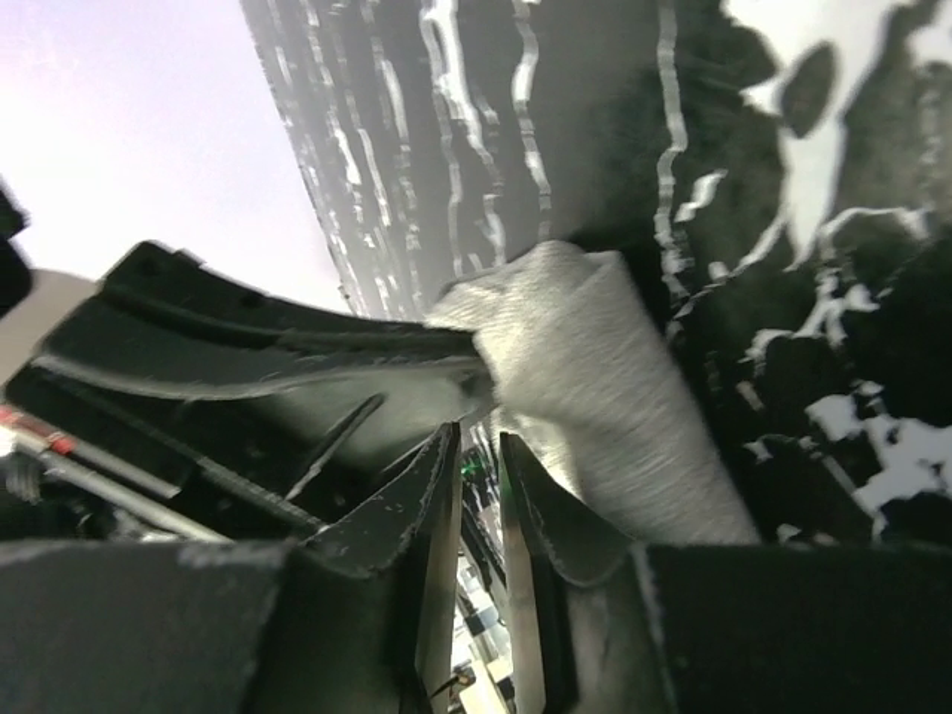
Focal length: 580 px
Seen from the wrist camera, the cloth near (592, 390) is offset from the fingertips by 2.3 cm to the right.
